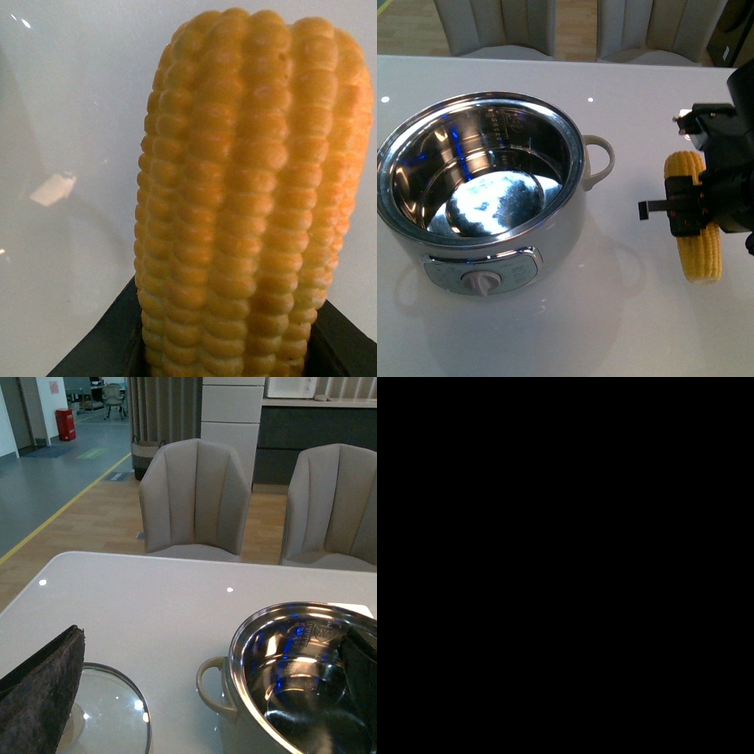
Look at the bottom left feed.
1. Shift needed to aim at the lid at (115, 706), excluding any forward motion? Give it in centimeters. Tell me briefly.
10.5cm to the left and 33.4cm down should do it.
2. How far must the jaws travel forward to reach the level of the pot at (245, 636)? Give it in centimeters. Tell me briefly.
22.1cm in the pointing direction.
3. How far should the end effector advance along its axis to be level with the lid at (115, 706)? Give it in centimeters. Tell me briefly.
22.2cm ahead.
